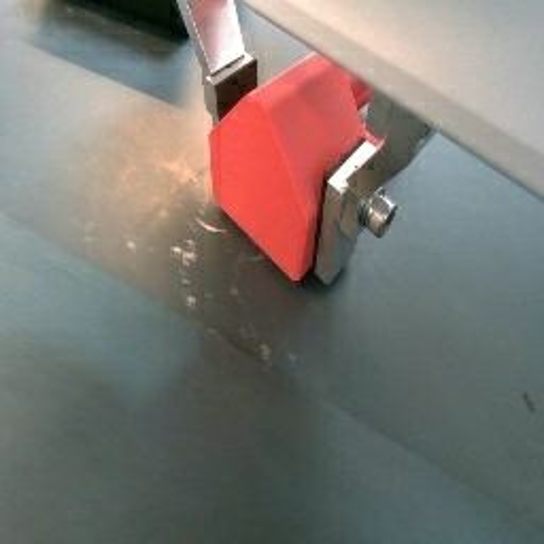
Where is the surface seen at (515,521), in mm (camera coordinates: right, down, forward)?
(78, 59, 103)

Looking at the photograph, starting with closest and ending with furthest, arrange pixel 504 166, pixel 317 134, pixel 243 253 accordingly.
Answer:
pixel 504 166 < pixel 317 134 < pixel 243 253

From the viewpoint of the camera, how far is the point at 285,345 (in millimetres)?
127

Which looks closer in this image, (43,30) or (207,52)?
(207,52)

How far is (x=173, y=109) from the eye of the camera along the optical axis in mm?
186

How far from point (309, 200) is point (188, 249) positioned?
57mm

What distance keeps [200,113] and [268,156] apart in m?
0.087

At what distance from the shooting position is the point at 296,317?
132 millimetres

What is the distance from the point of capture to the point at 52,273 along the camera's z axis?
108 millimetres

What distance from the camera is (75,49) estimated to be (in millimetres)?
208

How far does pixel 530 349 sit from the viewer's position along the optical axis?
0.428ft

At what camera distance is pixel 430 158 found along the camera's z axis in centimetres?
17.8

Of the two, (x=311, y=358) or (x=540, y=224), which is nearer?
(x=311, y=358)

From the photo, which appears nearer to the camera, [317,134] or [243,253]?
[317,134]

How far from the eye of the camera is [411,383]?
0.400ft

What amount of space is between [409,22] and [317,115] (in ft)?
0.192

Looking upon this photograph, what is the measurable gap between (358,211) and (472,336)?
6.5 cm

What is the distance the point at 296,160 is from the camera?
114mm

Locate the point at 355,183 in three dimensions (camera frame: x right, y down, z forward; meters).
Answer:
(0.030, -0.022, 0.109)

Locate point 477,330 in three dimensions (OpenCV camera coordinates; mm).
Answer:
(85, 18, 133)

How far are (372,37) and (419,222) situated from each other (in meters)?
0.104

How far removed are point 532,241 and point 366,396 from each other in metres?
0.107

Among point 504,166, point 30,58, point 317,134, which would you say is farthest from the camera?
point 30,58
